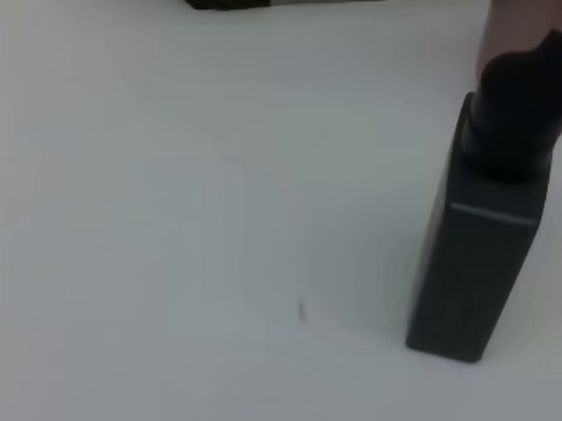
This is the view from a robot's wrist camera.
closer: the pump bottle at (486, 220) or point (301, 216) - the pump bottle at (486, 220)
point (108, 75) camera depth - 0.503 m
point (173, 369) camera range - 0.403 m
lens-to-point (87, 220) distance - 0.446 m
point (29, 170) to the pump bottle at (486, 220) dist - 0.234 m
